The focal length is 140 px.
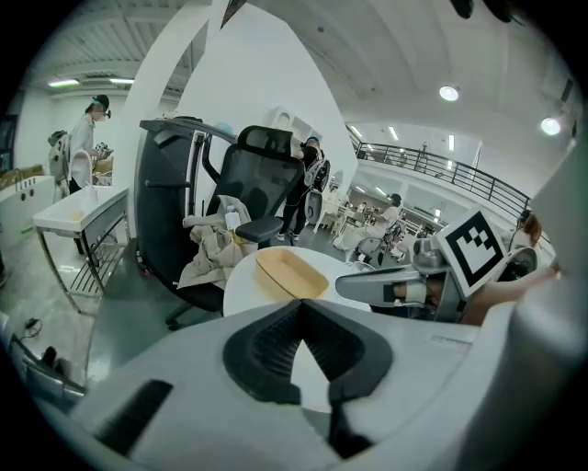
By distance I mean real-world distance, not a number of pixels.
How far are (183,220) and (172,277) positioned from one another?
1.405ft

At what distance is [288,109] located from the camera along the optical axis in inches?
70.50

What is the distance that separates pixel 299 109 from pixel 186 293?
2.794 m

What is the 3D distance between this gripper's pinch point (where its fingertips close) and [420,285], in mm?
118

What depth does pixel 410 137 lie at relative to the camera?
3.545 m

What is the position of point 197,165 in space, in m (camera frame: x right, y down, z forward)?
(-0.614, -0.428, 0.696)

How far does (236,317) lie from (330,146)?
331.1 cm

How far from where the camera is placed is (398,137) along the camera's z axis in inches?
152.20

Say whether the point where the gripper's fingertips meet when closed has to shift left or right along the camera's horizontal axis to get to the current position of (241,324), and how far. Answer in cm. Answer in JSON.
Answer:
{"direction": "left", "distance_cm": 4.0}

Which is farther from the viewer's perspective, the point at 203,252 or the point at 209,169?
the point at 209,169

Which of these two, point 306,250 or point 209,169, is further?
point 209,169

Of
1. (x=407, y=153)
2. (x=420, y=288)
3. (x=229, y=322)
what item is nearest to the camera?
(x=229, y=322)

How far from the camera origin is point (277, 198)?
2.482ft

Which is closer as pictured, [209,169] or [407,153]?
[209,169]

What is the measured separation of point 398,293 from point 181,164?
1.050 m

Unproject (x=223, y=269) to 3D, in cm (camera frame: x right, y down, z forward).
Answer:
(-27.6, 13.2, 48.2)

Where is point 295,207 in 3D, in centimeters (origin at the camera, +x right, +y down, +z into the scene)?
(-1.8, -38.3, 194.5)

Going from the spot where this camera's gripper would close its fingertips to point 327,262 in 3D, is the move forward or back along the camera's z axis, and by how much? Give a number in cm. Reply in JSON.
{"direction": "forward", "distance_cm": 39.6}

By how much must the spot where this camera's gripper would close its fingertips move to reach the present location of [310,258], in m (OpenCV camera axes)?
(0.044, 0.036, 0.389)

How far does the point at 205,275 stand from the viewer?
1.532 feet

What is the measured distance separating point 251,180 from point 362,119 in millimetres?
5840

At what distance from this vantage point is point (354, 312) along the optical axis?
0.081 m

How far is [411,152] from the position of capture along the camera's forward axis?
377.3cm

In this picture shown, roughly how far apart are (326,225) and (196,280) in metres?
3.563

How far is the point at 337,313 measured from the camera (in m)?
0.084

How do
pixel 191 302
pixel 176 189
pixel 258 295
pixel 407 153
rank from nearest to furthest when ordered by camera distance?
pixel 258 295 < pixel 191 302 < pixel 176 189 < pixel 407 153

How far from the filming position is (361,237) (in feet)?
8.568
